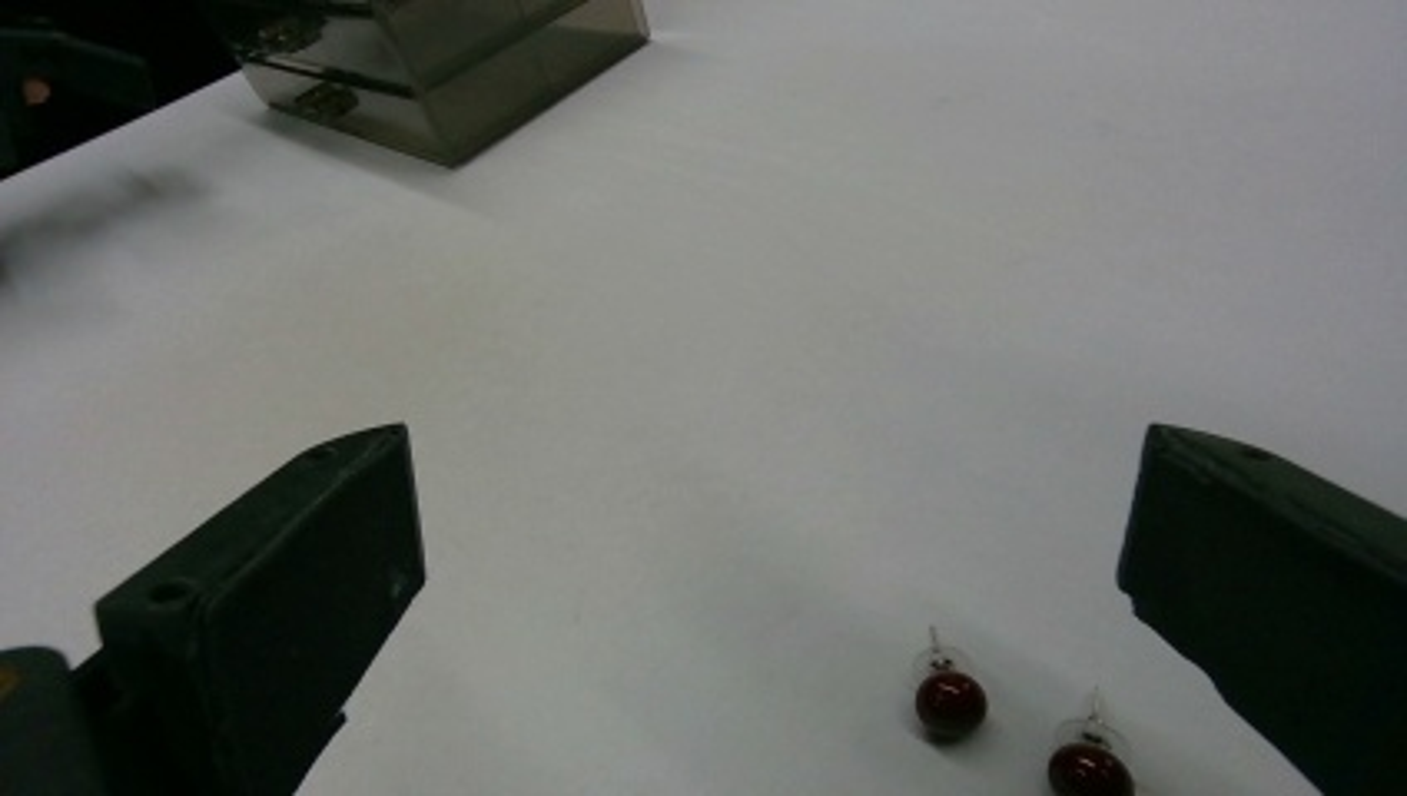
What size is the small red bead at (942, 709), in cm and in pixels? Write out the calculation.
True span ≈ 1.1 cm
Edges: (927, 726), (971, 681)
Span in the image = √((971 − 927)² + (726 − 681)²) = 63 px
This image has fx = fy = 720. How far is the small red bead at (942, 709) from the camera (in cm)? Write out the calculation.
Distance from the camera = focal length × true span ÷ span in the image = 720 × 1.1 ÷ 63 = 12.6 cm
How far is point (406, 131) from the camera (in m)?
0.331
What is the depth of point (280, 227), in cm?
33.2
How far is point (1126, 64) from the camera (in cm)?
25.7
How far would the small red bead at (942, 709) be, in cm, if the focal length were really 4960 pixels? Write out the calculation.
Distance from the camera = focal length × true span ÷ span in the image = 4960 × 1.1 ÷ 63 = 86.6 cm
